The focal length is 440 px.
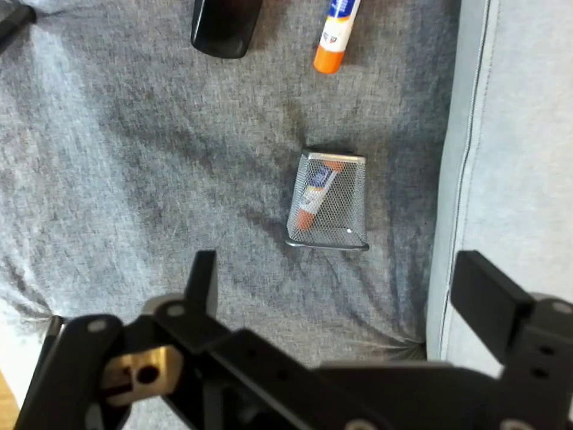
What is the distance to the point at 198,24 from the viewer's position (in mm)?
433

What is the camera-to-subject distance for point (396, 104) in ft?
1.681

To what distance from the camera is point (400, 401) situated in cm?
8.7

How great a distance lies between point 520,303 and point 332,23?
37.6 centimetres

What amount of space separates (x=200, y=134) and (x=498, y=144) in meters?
0.316

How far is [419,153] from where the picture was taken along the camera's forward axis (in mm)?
553

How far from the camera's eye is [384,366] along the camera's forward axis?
3.84 inches

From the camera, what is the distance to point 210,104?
505 mm

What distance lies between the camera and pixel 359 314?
2.127 feet

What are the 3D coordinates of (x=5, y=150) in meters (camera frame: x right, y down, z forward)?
(-0.347, -0.080, 0.518)

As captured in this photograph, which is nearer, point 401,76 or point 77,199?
point 401,76

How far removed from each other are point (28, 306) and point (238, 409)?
669mm

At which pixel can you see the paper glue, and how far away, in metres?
(316, 193), 0.550 metres

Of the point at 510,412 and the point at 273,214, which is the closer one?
the point at 510,412

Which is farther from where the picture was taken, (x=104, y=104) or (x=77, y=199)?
(x=77, y=199)

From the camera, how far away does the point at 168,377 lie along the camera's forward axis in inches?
4.39

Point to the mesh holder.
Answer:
(349, 205)

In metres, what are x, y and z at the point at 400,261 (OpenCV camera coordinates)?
(0.156, 0.065, 0.618)

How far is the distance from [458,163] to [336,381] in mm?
392
